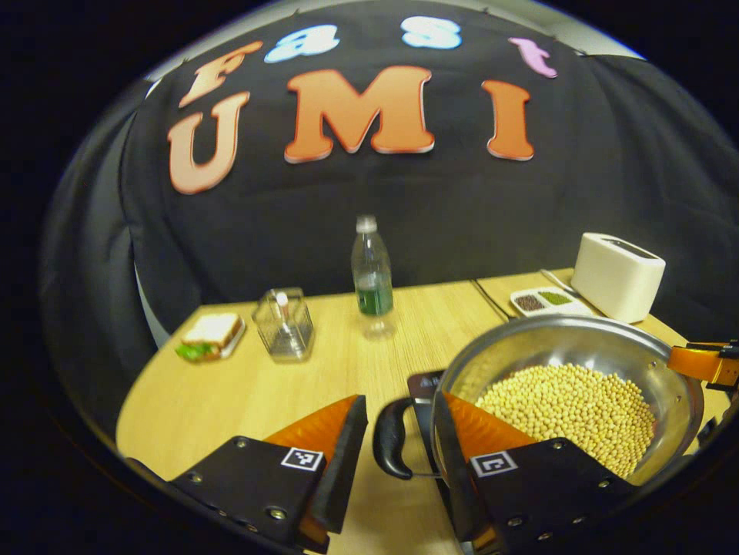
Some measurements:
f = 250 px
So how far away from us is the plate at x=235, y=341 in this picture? 44.3 centimeters
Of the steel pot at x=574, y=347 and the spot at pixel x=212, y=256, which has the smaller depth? the steel pot at x=574, y=347
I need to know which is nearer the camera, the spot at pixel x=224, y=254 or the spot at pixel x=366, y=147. the spot at pixel x=366, y=147
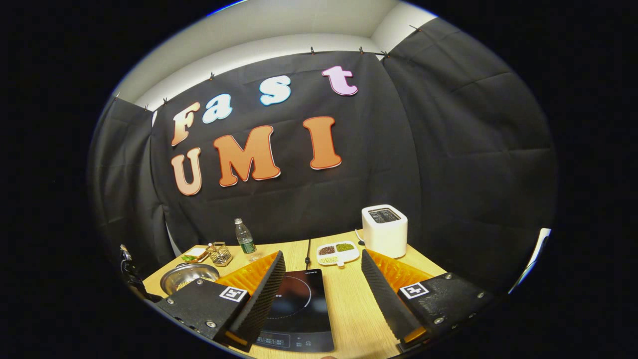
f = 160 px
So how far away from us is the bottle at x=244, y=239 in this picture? 58.4 centimeters
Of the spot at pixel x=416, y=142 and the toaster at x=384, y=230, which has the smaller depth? the toaster at x=384, y=230
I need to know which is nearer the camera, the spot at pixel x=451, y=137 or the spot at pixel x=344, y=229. the spot at pixel x=451, y=137
